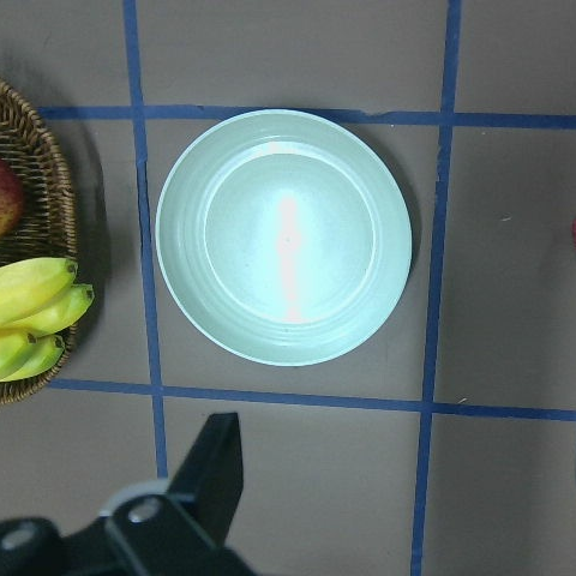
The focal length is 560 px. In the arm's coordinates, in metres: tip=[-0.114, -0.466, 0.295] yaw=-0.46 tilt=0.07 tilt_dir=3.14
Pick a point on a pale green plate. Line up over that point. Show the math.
Pale green plate: pixel (285, 239)
Going straight down, the gripper lands at: (414, 247)
Gap right in the image ≈ -0.101 m
Gap up in the image ≈ 0.009 m
Image right, in the arm's axes = (cos(yaw), sin(yaw)) = (cos(-0.46), sin(-0.46)) = (0.896, -0.444)
Image up, in the arm's axes = (-sin(yaw), cos(yaw)) = (0.444, 0.896)
Move = gap right × image right + gap up × image up = -0.101 × (0.896, -0.444) + 0.009 × (0.444, 0.896) = (-0.087, 0.053) m
Target = tip + move = (-0.114, -0.466) + (-0.087, 0.053) = (-0.201, -0.413) m
Distance to move = √((-0.087)² + 0.053²) = 0.102 m
Already lined up (within 0.02 m)? 0.102 ≥ 0.02, so no
